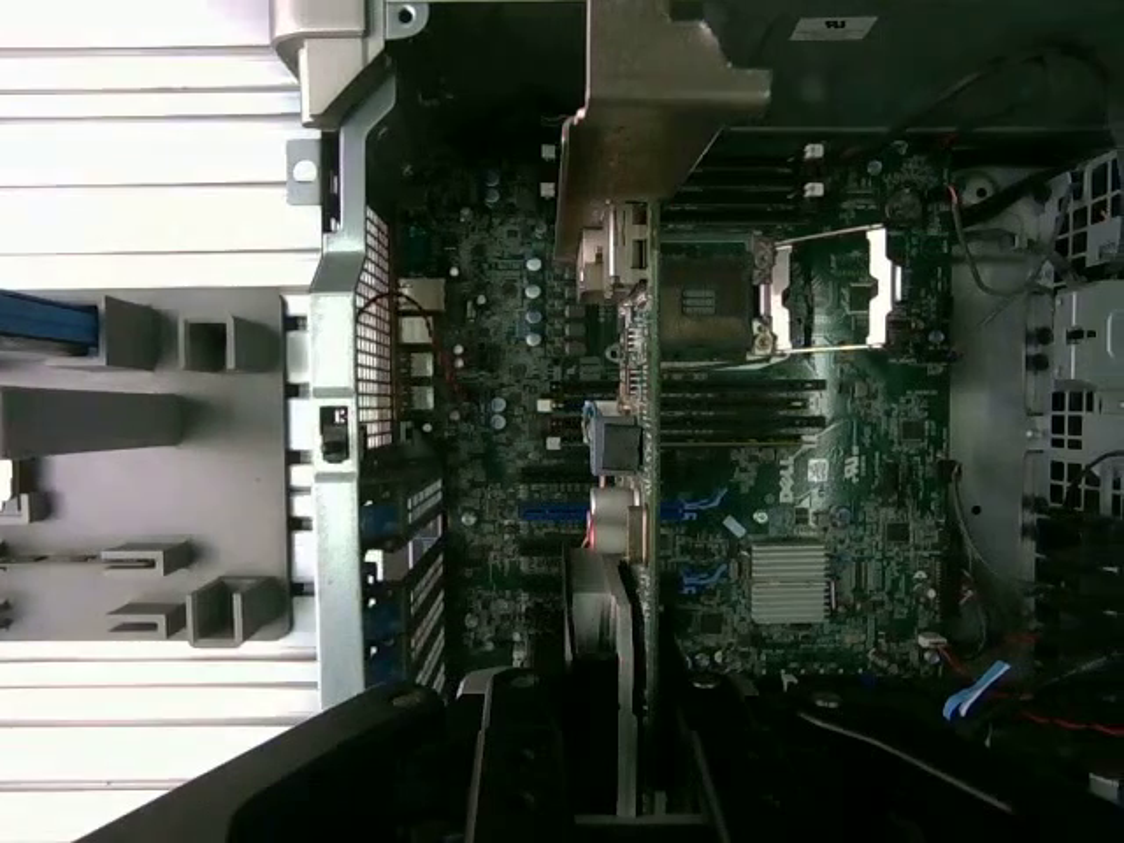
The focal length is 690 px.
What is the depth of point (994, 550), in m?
0.404
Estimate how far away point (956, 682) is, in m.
0.389
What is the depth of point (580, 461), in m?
0.388
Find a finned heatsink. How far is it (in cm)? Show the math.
Location: (784, 582)
Opposite edges: (788, 543), (788, 624)
Span in pixels = 624 - 543 = 81 px
Real span ~ 4.6 cm
Distance = focal length * real span / span in pixels = 690 * 4.6 / 81 = 39.2 cm
